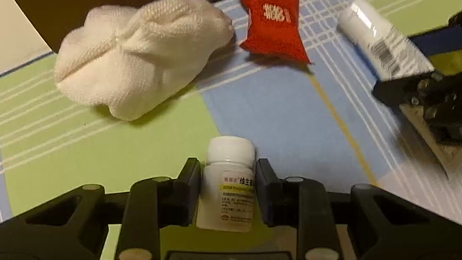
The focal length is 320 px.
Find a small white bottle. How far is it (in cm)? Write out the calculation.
Location: (227, 190)
Endpoints: (223, 230), (234, 136)
Apparent span = sqrt((234 - 223)**2 + (230 - 136)**2) = 95 px
Actual span ~ 4.5 cm
Depth = focal length * actual span / apparent span = 320 * 4.5 / 95 = 15.2 cm
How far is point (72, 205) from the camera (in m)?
0.084
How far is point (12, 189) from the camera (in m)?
0.166
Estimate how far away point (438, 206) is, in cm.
16.6
